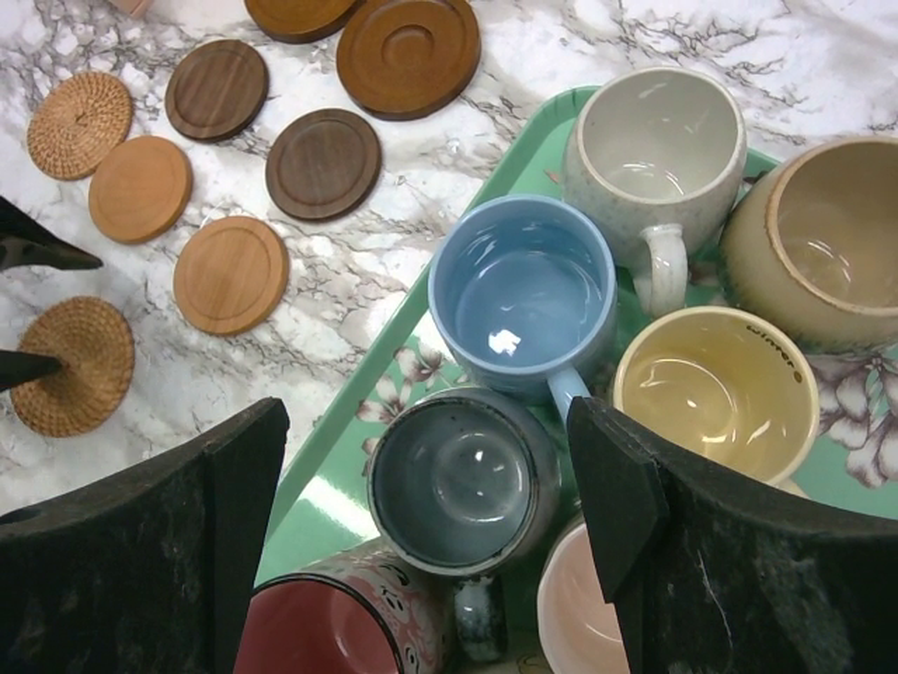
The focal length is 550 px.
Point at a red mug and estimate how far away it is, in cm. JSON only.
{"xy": [359, 611], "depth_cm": 21.9}
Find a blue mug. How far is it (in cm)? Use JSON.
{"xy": [522, 284], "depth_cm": 34.9}
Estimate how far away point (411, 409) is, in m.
0.261
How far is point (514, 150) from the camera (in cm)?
36.2
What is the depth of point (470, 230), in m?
0.288
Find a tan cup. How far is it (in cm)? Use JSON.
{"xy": [808, 245], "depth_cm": 31.1}
